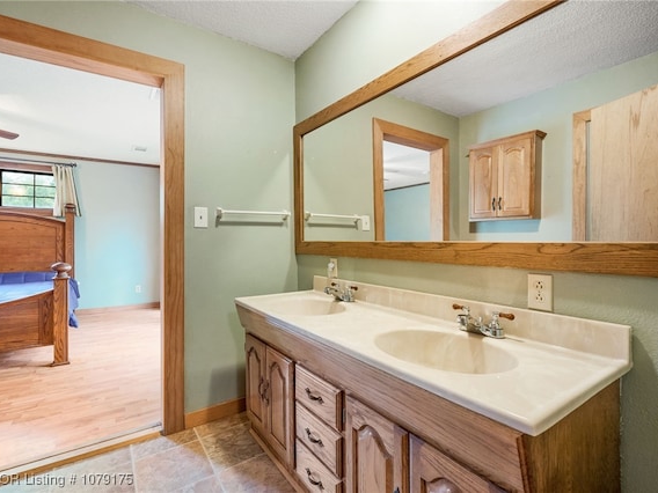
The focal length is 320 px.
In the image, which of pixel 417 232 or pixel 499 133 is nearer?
pixel 499 133

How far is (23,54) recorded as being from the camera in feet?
4.93

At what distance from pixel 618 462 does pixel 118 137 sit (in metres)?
4.70

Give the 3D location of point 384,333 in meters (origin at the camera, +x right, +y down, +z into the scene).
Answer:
(0.19, 0.30, 1.13)

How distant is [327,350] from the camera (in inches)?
42.1

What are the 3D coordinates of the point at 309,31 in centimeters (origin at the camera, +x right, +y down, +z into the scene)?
(-12, -127, 191)

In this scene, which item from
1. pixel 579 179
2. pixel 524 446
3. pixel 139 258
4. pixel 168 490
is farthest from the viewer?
pixel 139 258

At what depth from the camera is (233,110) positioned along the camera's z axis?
1.97 meters

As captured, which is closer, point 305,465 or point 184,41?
point 305,465

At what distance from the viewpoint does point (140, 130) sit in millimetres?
3522

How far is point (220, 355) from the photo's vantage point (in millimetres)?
1952

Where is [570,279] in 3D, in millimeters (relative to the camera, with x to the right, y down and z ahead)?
(702, 96, 956)

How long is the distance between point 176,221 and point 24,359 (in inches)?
101

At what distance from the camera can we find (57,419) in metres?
1.95

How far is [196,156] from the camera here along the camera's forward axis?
1.85m

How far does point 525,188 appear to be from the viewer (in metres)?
1.05

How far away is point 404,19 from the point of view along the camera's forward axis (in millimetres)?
1424

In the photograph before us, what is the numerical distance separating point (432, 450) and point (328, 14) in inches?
80.0

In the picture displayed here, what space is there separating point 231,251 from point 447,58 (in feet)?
4.87

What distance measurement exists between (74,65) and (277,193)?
1217 mm

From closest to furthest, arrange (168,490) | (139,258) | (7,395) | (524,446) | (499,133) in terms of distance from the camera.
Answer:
1. (524,446)
2. (499,133)
3. (168,490)
4. (7,395)
5. (139,258)

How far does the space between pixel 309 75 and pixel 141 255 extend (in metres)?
4.29
